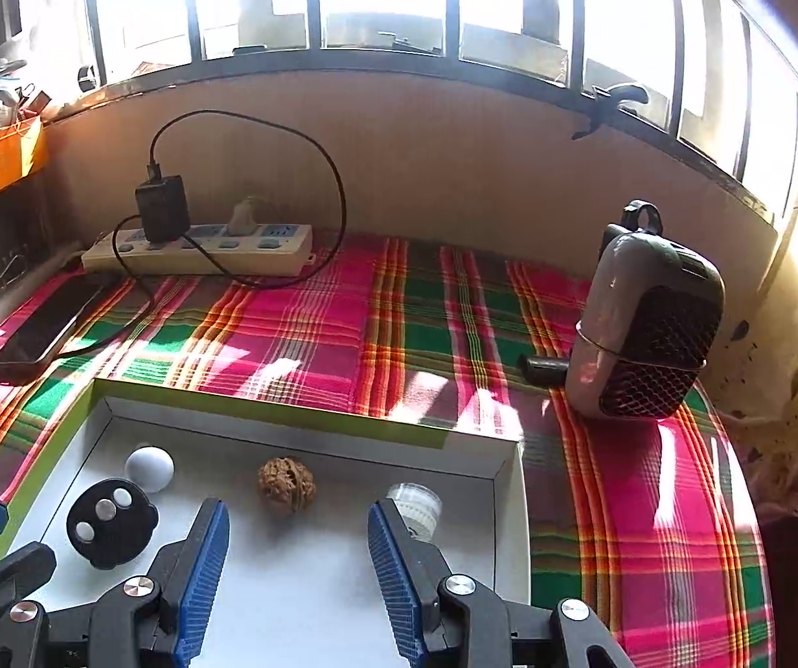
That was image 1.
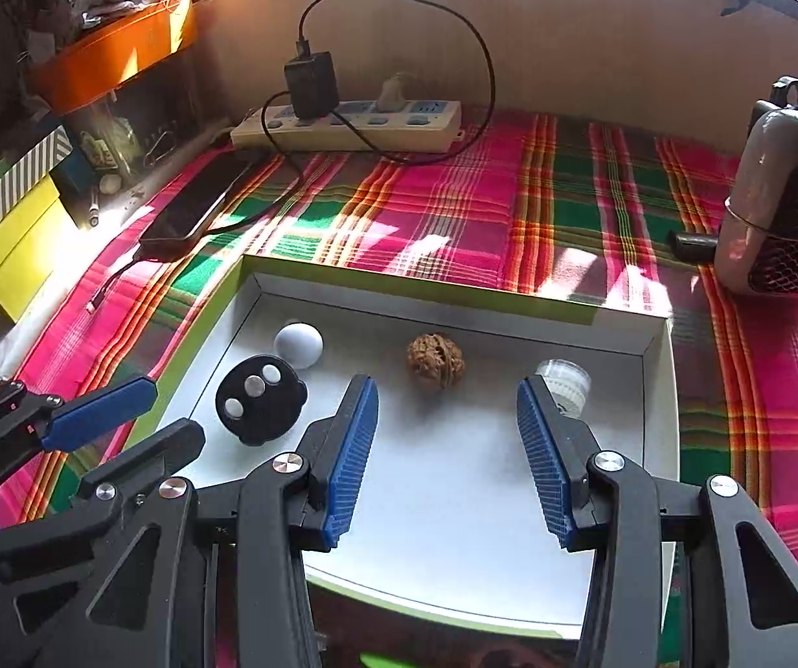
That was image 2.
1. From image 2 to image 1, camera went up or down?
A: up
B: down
A
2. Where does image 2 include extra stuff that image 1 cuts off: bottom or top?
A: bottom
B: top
A
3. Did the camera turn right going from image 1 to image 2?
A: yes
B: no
B
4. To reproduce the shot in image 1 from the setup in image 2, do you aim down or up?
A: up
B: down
A
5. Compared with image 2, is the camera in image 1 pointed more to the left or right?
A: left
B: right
B
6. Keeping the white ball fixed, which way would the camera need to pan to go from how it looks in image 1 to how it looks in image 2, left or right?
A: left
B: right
A
